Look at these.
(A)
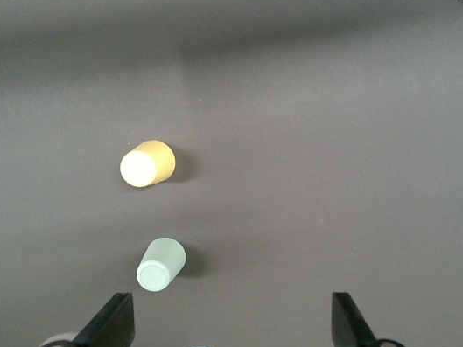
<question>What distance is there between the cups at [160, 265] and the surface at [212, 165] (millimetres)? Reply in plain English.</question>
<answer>Taking depth into account, the cups at [160, 265] and the surface at [212, 165] are 191 mm apart.</answer>
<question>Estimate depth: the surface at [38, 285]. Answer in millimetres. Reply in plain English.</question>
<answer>The camera's distance to the surface at [38, 285] comes out to 670 mm.</answer>
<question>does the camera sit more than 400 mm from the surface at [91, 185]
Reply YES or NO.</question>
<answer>YES</answer>
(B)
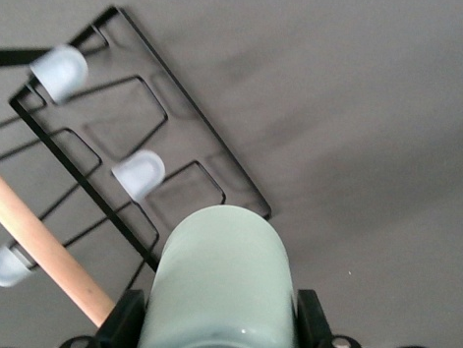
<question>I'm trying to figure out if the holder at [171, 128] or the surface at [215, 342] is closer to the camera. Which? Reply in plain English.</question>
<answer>Of the holder at [171, 128] and the surface at [215, 342], the camera is closer to the surface at [215, 342].</answer>
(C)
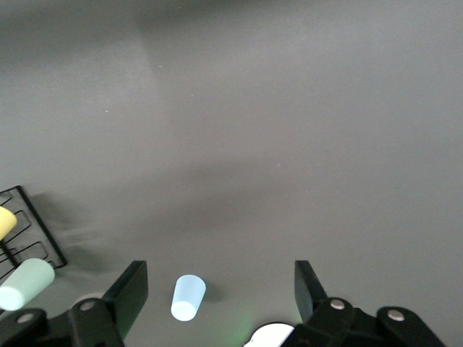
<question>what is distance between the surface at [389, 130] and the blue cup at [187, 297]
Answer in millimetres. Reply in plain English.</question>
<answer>A straight line from the surface at [389, 130] to the blue cup at [187, 297] would be 561 mm long.</answer>
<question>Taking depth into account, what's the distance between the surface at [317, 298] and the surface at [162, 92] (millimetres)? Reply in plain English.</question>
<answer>As the crow flies, the surface at [317, 298] to the surface at [162, 92] is 522 mm.</answer>
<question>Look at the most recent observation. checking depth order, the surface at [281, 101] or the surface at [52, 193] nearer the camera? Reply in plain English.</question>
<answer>Of the surface at [281, 101] and the surface at [52, 193], the shallower in depth is the surface at [281, 101].</answer>
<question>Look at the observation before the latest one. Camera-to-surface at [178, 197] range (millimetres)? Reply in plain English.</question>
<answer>The image puts the surface at [178, 197] at a depth of 363 mm.</answer>
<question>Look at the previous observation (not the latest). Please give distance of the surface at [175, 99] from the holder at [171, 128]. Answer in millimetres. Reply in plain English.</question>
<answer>Straight-line distance, the surface at [175, 99] to the holder at [171, 128]: 26 mm.</answer>
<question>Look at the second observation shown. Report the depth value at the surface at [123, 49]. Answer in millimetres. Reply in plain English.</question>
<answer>In camera coordinates, the surface at [123, 49] has a depth of 325 mm.</answer>
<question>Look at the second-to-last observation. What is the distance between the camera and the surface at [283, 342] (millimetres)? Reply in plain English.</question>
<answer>The surface at [283, 342] sits 122 mm from the camera.</answer>
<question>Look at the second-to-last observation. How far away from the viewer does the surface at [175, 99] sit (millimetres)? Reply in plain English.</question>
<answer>Seen from the camera, the surface at [175, 99] lies at a depth of 336 mm.</answer>
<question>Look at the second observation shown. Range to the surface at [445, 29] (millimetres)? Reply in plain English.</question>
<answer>The z-distance from the camera to the surface at [445, 29] is 307 mm.</answer>
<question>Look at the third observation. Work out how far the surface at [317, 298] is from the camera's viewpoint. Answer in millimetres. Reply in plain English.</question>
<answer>Looking through the camera, the surface at [317, 298] is about 115 mm away.</answer>
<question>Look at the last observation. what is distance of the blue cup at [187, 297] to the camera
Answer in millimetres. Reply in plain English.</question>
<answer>The distance from the camera to the blue cup at [187, 297] is 635 mm.</answer>
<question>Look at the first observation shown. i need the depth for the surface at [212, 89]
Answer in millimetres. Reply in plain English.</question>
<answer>From the look of it, the surface at [212, 89] is 584 mm from the camera.</answer>
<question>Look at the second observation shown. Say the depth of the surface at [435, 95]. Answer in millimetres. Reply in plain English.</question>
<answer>The surface at [435, 95] appears at a camera distance of 323 mm.</answer>
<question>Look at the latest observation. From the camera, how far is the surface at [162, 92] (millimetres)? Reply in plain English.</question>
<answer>The camera is separated from the surface at [162, 92] by 557 mm.</answer>
